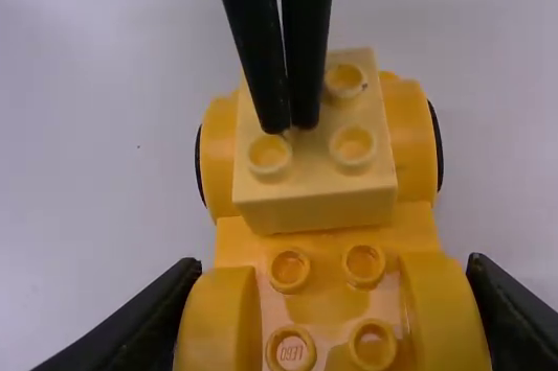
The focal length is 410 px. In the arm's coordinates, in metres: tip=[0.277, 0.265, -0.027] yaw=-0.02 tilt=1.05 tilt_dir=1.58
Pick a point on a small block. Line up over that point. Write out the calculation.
Small block: pixel (315, 209)
Where the gripper would land: (331, 280)
Offset right in the picture ~ -0.002 m
Offset up in the picture ~ 0.008 m
Picture right, in the arm's axes = (cos(yaw), sin(yaw)) = (cos(-0.02), sin(-0.02)) = (1.000, -0.020)
Picture up, in the arm's axes = (-sin(yaw), cos(yaw)) = (0.020, 1.000)
Move = offset right * picture right + offset up * picture up = -0.002 * (1.000, -0.020) + 0.008 * (0.020, 1.000) = (-0.002, 0.008) m
Target = tip + move = (0.277, 0.265) + (-0.002, 0.008) = (0.275, 0.273) m
Length of the move = sqrt((-0.002)**2 + 0.008**2) = 0.008 m
Lined up before the move (within 0.02 m)? 0.008 < 0.02, so yes
